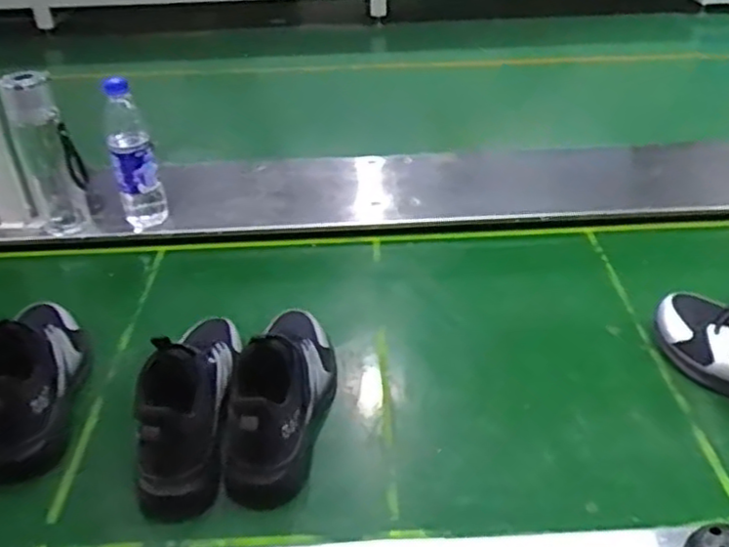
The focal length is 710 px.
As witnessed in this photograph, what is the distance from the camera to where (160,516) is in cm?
67.8

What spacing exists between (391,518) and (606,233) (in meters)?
0.63

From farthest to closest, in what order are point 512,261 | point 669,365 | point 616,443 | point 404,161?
point 404,161
point 512,261
point 669,365
point 616,443

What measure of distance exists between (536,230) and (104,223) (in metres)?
0.67

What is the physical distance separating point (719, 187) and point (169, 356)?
3.512ft

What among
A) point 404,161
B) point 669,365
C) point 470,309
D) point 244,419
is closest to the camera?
point 244,419

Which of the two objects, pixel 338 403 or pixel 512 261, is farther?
pixel 512 261

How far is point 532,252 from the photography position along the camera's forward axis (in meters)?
1.06

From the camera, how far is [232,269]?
1.05 meters

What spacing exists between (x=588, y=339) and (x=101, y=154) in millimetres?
740

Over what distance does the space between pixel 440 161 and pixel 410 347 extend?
53.1cm

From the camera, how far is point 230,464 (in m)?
0.68

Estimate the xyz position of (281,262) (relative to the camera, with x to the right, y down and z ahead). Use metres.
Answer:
(-0.124, -0.017, 1.057)

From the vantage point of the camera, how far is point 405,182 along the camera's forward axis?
1.22 m

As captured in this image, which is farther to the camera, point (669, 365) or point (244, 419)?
point (669, 365)

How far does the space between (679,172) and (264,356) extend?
0.97 metres

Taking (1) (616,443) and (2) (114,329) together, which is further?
(2) (114,329)

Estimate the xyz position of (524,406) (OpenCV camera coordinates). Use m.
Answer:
(0.184, 0.153, 0.813)

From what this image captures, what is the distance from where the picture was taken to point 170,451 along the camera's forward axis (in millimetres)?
669

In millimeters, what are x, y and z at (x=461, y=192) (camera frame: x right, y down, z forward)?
(176, -147, 1289)

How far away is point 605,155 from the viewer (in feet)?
4.42

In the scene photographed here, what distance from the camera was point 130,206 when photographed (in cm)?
105.9

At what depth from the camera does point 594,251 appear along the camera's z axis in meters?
1.07
